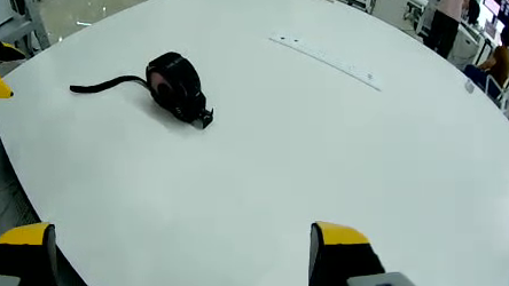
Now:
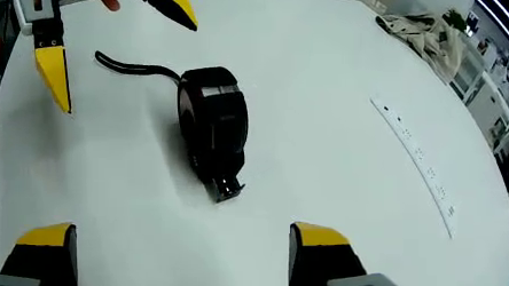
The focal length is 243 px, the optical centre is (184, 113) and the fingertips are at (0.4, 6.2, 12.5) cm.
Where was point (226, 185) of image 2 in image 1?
[203, 116]
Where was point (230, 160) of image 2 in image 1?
[198, 101]
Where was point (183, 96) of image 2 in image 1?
[155, 77]
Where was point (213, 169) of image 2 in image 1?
[191, 112]
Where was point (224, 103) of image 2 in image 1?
[180, 67]
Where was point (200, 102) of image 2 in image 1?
[168, 73]
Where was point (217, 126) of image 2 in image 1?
[183, 82]
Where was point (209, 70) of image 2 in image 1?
[163, 56]
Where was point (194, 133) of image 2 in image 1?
[171, 93]
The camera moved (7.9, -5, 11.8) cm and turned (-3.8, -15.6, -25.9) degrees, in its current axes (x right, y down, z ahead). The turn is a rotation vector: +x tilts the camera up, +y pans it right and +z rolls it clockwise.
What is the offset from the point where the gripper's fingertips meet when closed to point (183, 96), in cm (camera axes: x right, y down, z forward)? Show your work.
Same point in image 1: (155, 77)
Lens distortion: small
With the camera's turn undone = (155, 77) rotated by (3.8, 15.6, 25.9) degrees = (242, 66)
Disparity in x = 242 - 183 = 59 px
Pixels from centre = 242 - 184 = 58 px
Depth = (focal length * move right - pixels from centre * move ahead) / disparity = (243 * 7.9 - 58 * 11.8) / 59 = (1919.7 - 684.4) / 59 = 1235.3 / 59 = 20.9 cm
Right of the camera = (x - centre x) * depth / focal length = (183 - 184) * 20.9 / 243 = -0.1 cm
Down from the camera = (y - centre y) * depth / focal length = (96 - 113) * 20.9 / 243 = -1.5 cm
From the fingertips = (right, down, depth) - fingertips = (-0.1, -1.5, 20.9) - (0.4, 6.2, 12.5) = (-0.5, -7.7, 8.4) cm
Would closing now pinch that exact spot? no
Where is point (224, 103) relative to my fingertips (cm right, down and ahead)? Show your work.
Same point in image 1: (180, 67)
Lens distortion: small
With the camera's turn undone = (180, 67) rotated by (3.8, 15.6, 25.9) degrees = (272, 66)
Disparity in x = 272 - 224 = 48 px
Pixels from centre = 272 - 184 = 88 px
Depth = (focal length * move right - pixels from centre * move ahead) / disparity = (243 * 7.9 - 88 * 11.8) / 48 = (1919.7 - 1038.4) / 48 = 881.3 / 48 = 18.4 cm
Right of the camera = (x - centre x) * depth / focal length = (224 - 184) * 18.4 / 243 = 3.0 cm
Down from the camera = (y - centre y) * depth / focal length = (103 - 113) * 18.4 / 243 = -0.8 cm
From the fingertips = (right, down, depth) - fingertips = (3.0, -0.8, 18.4) - (0.4, 6.2, 12.5) = (2.6, -7.0, 5.9) cm
Would closing now pinch that exact spot? no
